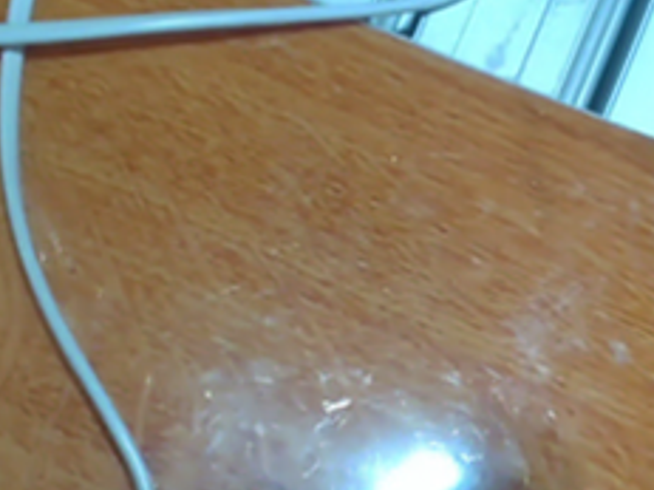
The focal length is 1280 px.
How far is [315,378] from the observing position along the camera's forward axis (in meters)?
0.269

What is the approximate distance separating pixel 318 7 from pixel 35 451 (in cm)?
11.4

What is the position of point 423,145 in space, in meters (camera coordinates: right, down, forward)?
(0.021, -0.021, 0.284)

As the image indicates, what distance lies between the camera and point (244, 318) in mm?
271

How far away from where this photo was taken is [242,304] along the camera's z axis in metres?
0.271

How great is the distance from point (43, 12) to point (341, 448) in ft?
0.376

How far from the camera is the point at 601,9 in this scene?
29.9 centimetres

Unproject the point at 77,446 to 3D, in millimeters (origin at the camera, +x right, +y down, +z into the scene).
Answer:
(-52, 42, 260)

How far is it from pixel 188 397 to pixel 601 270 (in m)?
0.093

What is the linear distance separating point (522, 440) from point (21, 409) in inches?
4.14

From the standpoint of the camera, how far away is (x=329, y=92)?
285 mm

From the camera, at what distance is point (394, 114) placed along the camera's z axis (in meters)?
0.285

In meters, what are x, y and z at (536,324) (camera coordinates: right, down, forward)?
(0.044, 0.017, 0.277)

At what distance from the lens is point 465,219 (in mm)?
281

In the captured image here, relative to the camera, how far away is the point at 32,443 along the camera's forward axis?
0.850ft

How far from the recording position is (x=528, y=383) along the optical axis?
0.274 m

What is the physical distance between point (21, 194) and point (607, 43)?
0.440ft
